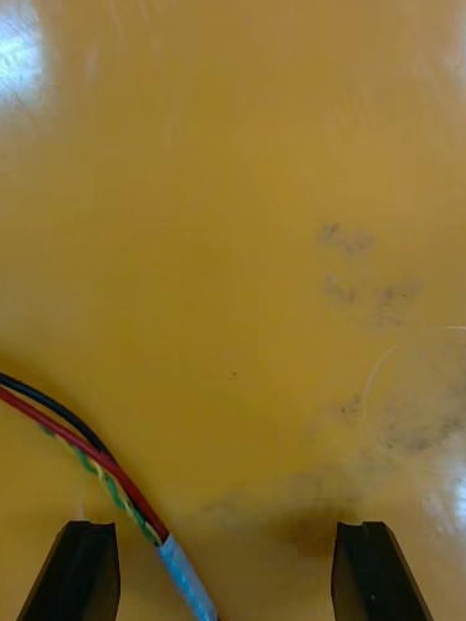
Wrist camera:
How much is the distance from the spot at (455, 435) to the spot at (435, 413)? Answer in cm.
I'd say 0.7 cm.
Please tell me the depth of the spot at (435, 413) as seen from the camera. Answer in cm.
Approximately 9.9 cm.
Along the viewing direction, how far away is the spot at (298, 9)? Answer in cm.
Roughly 7.9 cm from the viewpoint.
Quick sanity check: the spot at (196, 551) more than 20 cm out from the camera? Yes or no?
no
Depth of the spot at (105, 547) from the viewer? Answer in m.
It's 0.094 m away.
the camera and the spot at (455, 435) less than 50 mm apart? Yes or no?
no
